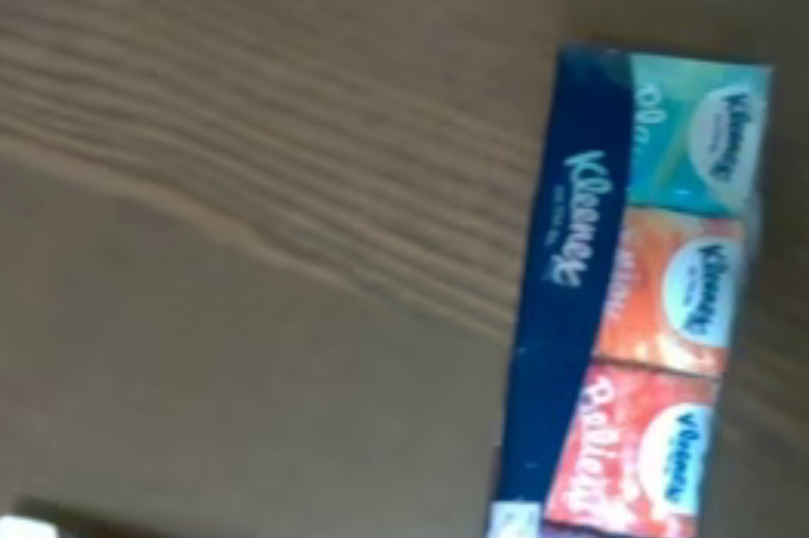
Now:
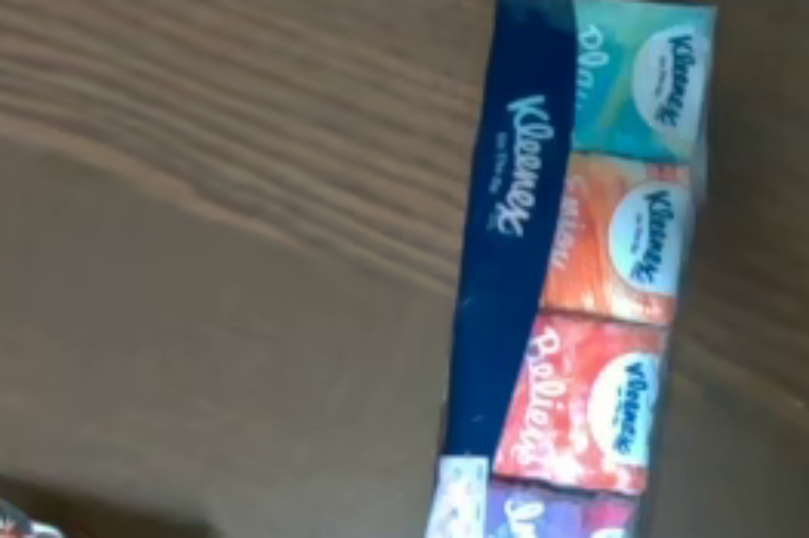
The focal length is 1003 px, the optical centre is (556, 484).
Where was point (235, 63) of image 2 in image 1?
[301, 114]
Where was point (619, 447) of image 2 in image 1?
[670, 496]
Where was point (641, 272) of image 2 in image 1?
[694, 323]
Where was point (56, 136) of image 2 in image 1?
[129, 183]
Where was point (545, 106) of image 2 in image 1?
[603, 161]
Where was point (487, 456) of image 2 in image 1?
[539, 502]
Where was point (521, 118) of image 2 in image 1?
[579, 172]
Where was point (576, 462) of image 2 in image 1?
[627, 510]
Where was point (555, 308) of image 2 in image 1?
[608, 358]
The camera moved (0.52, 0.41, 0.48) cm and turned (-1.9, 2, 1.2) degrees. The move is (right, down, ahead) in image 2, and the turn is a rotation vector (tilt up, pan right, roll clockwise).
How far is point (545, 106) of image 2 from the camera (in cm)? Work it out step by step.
Match in image 1: (603, 161)
Lens distortion: small
With the camera's turn undone = (603, 161) rotated by (1.9, -2, -1.2) degrees = (561, 124)
Parallax in y = 124 - 106 = 18 px
Pixels from centre = 124 - 484 = -360 px
Depth = (focal length * move down - pixels from centre * move ahead) / parallax = (1003 * 0.41 - (-360) * 0.48) / 18 = (411.23 - (-172.8)) / 18 = 584.03 / 18 = 32.4 cm
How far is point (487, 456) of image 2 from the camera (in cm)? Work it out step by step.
Match in image 1: (539, 502)
Lens distortion: small
With the camera's turn undone = (539, 502) rotated by (1.9, -2, -1.2) degrees = (504, 469)
Parallax in x = 504 - 487 = 17 px
Pixels from centre = 504 - 556 = -52 px
Depth = (focal length * move right - pixels from centre * move ahead) / parallax = (1003 * 0.52 - (-52) * 0.48) / 17 = (521.56 - (-24.96)) / 17 = 546.52 / 17 = 32.1 cm
